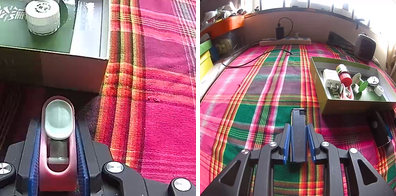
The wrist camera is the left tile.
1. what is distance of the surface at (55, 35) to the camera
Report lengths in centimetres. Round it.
17 cm.
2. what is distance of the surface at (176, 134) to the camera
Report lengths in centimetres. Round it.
14 cm.
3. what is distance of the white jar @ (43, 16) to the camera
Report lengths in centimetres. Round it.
15 cm.
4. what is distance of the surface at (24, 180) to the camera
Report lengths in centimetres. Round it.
7 cm.
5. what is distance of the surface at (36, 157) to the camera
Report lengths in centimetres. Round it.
9 cm.
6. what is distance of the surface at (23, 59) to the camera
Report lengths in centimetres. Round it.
12 cm.
